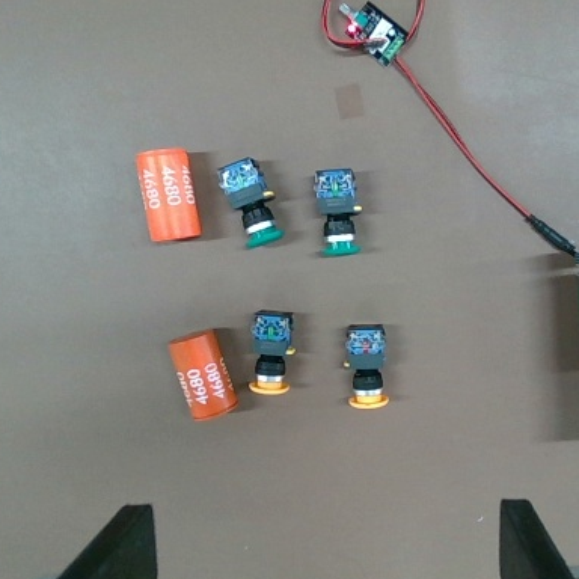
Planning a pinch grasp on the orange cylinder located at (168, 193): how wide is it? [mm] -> 44 mm.
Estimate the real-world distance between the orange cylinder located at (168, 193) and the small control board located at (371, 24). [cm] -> 23.9 cm.
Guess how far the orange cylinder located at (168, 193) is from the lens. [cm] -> 52.7 cm.
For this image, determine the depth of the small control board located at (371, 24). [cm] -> 52.4 cm.
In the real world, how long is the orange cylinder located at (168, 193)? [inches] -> 3.2 in.
